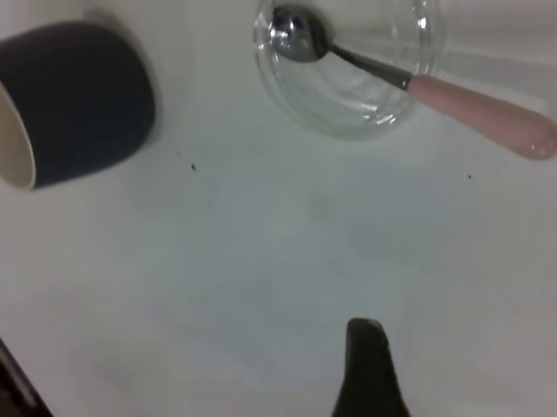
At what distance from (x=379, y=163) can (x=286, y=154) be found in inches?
2.33

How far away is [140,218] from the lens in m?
0.434

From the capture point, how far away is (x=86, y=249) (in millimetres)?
522

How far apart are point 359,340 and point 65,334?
63.2cm

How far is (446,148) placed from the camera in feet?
0.797

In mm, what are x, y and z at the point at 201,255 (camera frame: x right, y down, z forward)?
(-55, 32, 403)

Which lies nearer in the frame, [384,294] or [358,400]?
[358,400]

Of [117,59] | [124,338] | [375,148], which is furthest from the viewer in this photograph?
[124,338]

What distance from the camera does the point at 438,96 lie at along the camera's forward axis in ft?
0.643

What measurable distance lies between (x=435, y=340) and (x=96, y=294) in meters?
0.377

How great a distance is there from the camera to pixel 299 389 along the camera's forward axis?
398 mm

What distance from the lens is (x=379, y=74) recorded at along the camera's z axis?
234mm

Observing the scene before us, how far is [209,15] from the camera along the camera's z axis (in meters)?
0.297

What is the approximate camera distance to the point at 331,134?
279 millimetres

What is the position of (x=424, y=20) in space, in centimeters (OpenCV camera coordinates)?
(6.3, -8.2, 22.6)

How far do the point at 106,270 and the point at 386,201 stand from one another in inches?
13.02

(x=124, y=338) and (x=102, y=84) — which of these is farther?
(x=124, y=338)
